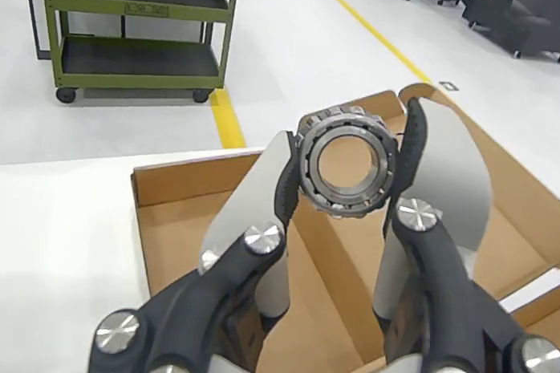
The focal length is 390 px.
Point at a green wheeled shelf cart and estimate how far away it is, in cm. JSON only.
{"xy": [81, 58], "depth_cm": 149.5}
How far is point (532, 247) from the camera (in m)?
0.445
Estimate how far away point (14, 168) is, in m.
0.514
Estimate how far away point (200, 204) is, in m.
0.535
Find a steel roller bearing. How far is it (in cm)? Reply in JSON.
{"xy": [334, 123], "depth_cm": 12.5}
